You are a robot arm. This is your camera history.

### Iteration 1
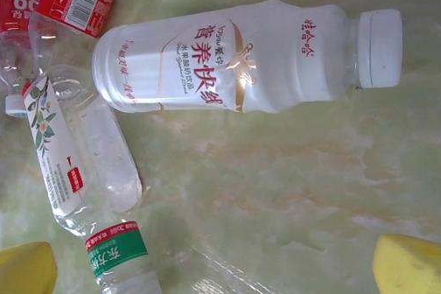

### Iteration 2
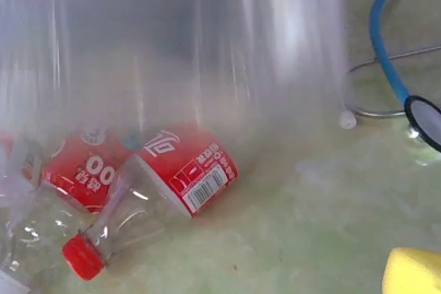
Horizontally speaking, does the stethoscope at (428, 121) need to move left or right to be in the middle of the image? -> left
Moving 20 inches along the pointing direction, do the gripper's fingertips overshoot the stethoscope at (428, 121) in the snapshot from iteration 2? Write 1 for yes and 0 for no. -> 1
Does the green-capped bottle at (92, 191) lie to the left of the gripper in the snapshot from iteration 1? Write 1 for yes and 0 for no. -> 1
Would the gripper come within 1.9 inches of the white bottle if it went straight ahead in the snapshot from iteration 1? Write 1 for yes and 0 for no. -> 1
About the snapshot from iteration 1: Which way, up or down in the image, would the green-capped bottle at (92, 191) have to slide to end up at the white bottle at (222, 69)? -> up
